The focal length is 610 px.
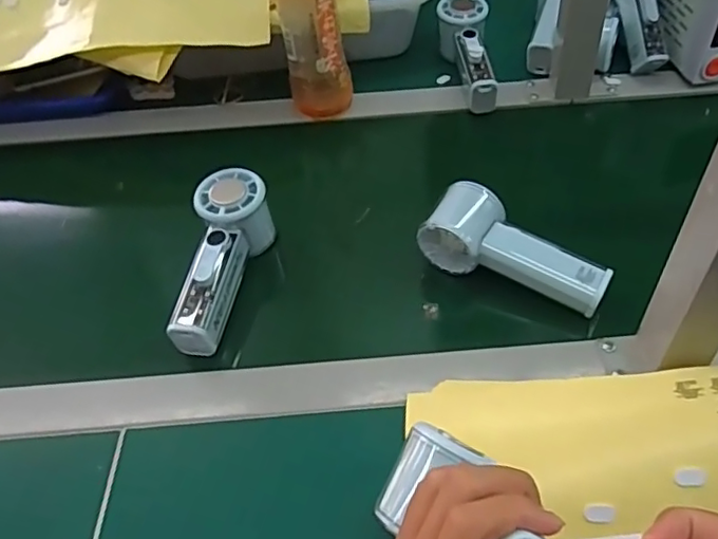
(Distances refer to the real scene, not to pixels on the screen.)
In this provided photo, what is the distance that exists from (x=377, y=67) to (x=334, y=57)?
0.137m

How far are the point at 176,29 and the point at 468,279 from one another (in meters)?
0.392

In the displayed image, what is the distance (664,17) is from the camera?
0.636 metres

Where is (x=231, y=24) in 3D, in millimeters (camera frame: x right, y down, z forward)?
(-132, -258, 652)

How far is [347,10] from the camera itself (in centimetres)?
63.4

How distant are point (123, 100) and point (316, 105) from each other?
8.86 inches

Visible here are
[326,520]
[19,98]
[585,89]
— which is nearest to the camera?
[326,520]

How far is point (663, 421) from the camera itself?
0.372 m

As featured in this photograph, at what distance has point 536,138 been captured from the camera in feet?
2.433

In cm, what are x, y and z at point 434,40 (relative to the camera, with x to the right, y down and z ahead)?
(9.1, -27.2, 71.2)

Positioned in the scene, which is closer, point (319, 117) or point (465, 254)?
point (465, 254)

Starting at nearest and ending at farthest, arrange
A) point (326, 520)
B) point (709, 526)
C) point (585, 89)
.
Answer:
1. point (709, 526)
2. point (326, 520)
3. point (585, 89)

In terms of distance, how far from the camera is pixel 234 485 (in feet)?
1.383

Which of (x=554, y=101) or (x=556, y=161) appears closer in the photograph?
(x=554, y=101)

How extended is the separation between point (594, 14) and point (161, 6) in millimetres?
428

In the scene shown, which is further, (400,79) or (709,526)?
(400,79)

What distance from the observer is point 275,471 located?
0.425 m

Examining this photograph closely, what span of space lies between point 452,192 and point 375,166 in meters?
0.270

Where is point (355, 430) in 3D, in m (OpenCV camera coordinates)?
(-0.001, 0.112, 0.427)

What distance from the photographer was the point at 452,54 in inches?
27.04

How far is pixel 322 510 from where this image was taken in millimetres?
411

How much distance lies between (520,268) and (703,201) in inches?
6.36

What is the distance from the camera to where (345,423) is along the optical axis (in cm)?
43.0
